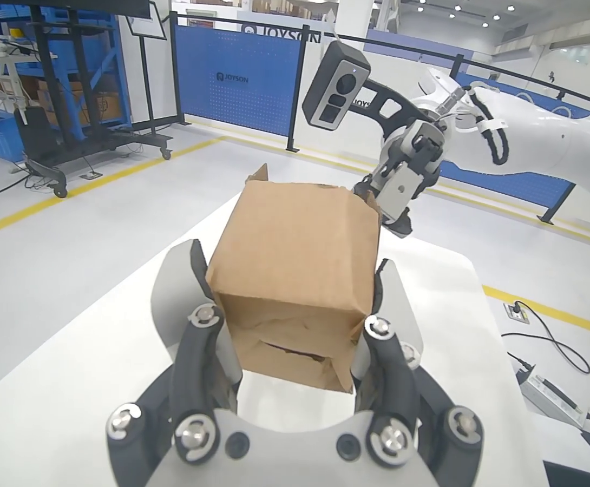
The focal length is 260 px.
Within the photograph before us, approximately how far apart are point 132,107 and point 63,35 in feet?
3.75

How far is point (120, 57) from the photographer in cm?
234.9

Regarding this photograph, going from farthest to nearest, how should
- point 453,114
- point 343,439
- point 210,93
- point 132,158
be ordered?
point 210,93
point 132,158
point 453,114
point 343,439

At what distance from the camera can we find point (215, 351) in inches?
3.10

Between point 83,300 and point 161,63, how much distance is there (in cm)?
295.0

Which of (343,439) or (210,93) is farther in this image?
(210,93)

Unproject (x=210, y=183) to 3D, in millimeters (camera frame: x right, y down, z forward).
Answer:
(-674, -478, 2090)

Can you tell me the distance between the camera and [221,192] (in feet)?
6.55

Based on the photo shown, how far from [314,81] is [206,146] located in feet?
9.37

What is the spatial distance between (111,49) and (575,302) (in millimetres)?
4053

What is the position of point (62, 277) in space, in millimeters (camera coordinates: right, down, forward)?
(-1038, 149, 1096)

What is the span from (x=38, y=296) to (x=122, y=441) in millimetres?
1399

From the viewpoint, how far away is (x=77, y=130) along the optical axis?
6.503ft

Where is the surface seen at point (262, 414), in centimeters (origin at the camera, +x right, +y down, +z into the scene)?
(-3.4, 18.1, 25.8)

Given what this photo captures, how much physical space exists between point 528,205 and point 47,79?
4233mm

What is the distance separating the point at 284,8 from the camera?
4.00 m

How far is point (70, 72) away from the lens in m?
1.89

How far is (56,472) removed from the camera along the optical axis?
18.1cm

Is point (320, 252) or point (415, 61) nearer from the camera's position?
point (320, 252)

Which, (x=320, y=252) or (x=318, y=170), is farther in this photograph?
(x=318, y=170)

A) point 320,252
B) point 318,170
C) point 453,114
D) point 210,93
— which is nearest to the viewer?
point 320,252

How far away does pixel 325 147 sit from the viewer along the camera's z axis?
2.99m

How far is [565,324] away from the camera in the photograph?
1344 mm
